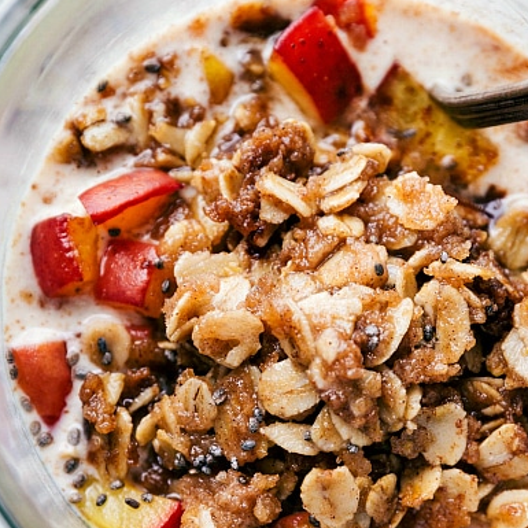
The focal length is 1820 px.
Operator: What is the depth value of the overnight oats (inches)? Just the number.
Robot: 8.4
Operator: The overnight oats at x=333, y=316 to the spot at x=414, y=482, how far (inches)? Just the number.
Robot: 0.9
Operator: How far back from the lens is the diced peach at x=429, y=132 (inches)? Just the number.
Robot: 9.3
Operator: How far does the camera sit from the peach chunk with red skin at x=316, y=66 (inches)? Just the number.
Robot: 9.3
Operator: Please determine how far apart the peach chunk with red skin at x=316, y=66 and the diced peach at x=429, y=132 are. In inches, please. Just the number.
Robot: 0.7
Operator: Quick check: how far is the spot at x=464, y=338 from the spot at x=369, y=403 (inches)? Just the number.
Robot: 0.6
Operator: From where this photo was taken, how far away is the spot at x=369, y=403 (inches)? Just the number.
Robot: 8.4
